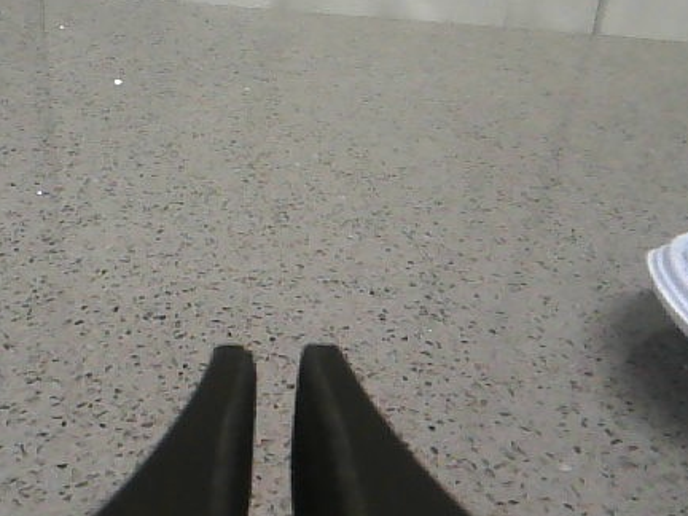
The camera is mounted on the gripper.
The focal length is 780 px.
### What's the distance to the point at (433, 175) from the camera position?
about 14.6 in

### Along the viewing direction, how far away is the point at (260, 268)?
about 11.2 in

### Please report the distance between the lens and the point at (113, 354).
about 9.2 in

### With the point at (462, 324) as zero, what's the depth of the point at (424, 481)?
about -7.5 in

